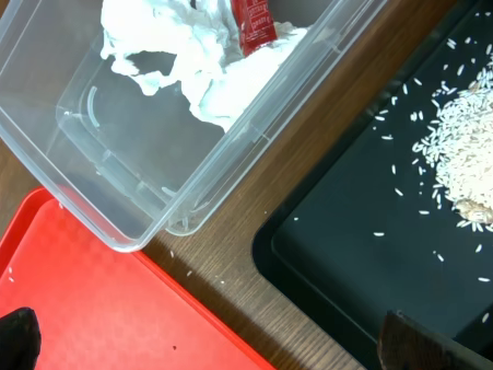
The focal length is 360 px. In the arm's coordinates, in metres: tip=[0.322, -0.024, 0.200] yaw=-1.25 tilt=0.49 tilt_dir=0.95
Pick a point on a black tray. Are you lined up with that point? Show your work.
Black tray: at (351, 275)
Where the gripper would land: (285, 230)
Offset right in the picture ≈ 0.051 m
Offset up in the picture ≈ -0.034 m
Picture right, in the arm's axes = (cos(yaw), sin(yaw)) = (cos(-1.25), sin(-1.25)) = (0.315, -0.949)
Picture up, in the arm's axes = (-sin(yaw), cos(yaw)) = (0.949, 0.315)
Move = offset right × picture right + offset up × picture up = 0.051 × (0.315, -0.949) + (-0.034) × (0.949, 0.315) = (-0.016, -0.059) m
New position = tip + move = (0.322, -0.024) + (-0.016, -0.059) = (0.306, -0.083) m
Length of the move = √((-0.016)² + (-0.059)²) = 0.061 m
Lined up (within 0.02 m)? 0.061 ≥ 0.02, so no
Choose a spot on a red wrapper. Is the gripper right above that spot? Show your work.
Red wrapper: at (254, 26)
Where the gripper would land: (285, 230)
Offset right in the picture ≈ -0.019 m
Offset up in the picture ≈ 0.151 m
Picture right, in the arm's axes = (cos(yaw), sin(yaw)) = (cos(-1.25), sin(-1.25)) = (0.315, -0.949)
Picture up, in the arm's axes = (-sin(yaw), cos(yaw)) = (0.949, 0.315)
Move = offset right × picture right + offset up × picture up = -0.019 × (0.315, -0.949) + 0.151 × (0.949, 0.315) = (0.137, 0.066) m
New position = tip + move = (0.322, -0.024) + (0.137, 0.066) = (0.459, 0.042) m
Length of the move = √(0.137² + 0.066²) = 0.152 m
Lined up (within 0.02 m)? 0.152 ≥ 0.02, so no
